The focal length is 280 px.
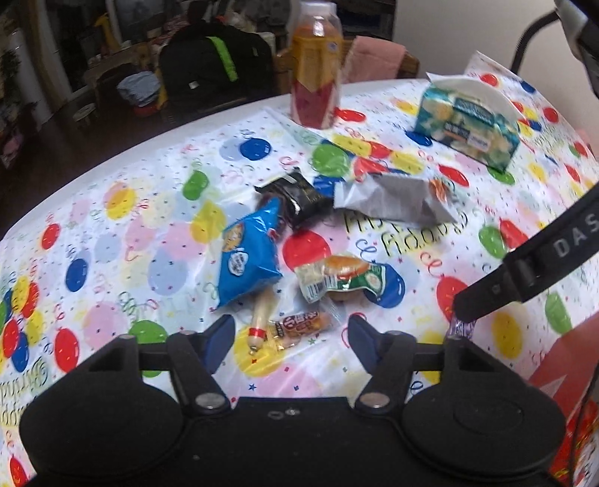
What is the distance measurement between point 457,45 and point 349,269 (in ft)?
3.31

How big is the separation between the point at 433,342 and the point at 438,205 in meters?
0.12

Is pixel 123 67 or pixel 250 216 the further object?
pixel 123 67

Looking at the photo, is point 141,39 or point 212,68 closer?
point 212,68

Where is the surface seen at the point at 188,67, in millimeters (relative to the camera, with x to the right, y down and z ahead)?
(-620, -1097, 1284)

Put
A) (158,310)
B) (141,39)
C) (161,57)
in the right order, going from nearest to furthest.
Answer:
(158,310), (161,57), (141,39)

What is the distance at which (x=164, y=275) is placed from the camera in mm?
242

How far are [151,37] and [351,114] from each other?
171.98 inches

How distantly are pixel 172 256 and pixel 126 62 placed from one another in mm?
3157

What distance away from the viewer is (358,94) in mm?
446

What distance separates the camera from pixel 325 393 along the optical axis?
184 millimetres

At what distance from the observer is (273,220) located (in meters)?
0.23

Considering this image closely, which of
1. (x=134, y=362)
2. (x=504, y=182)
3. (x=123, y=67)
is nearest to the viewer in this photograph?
(x=134, y=362)

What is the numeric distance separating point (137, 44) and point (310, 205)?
4278mm

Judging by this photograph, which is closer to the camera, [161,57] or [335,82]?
[335,82]

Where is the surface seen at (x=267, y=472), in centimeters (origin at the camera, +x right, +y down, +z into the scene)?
(-0.5, 4.0, 3.9)

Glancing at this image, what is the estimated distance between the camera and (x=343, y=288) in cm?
19.8

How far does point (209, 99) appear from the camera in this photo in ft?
4.87

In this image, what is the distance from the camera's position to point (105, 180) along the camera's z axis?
33.2cm

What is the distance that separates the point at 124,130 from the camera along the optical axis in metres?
1.82

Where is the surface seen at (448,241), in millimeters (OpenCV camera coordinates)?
(159, -14, 257)

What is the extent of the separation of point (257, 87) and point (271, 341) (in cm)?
177.0

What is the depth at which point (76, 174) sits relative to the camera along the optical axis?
1.54m
